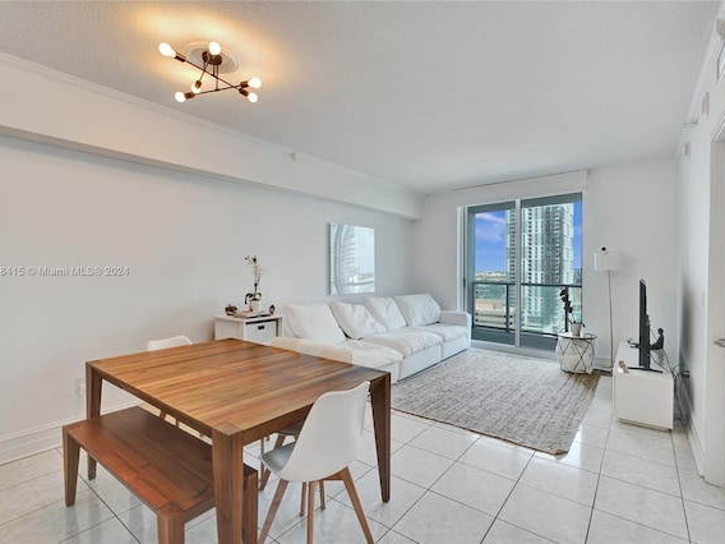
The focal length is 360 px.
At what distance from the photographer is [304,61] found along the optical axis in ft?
7.47

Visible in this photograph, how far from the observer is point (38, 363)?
2649 millimetres

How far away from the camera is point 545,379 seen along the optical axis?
4059 millimetres

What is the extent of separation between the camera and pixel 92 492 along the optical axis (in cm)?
212

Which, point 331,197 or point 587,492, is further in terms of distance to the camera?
point 331,197

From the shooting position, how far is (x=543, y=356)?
16.6ft

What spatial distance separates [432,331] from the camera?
4911mm

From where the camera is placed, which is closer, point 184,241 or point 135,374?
point 135,374

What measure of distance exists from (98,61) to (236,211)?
5.56 feet

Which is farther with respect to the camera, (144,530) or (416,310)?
(416,310)

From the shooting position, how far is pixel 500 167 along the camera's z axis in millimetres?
4555

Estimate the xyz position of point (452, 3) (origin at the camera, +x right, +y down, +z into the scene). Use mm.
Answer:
(447, -1328, 1747)

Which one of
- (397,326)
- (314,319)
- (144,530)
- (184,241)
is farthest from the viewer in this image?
(397,326)

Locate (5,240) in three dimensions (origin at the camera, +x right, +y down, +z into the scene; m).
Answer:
(-2.42, -0.21, 2.51)

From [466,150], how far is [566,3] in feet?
7.08

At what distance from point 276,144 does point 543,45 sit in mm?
2656

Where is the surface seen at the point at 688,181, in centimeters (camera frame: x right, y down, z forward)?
(298, -82, 316)

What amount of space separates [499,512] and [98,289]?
3223mm

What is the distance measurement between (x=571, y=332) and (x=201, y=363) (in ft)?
14.2

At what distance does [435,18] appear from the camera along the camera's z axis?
72.9 inches

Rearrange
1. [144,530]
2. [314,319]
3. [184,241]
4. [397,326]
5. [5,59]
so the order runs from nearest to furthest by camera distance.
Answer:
[144,530] < [5,59] < [184,241] < [314,319] < [397,326]

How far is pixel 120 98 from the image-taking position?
9.09 ft

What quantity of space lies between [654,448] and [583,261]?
2.78 meters
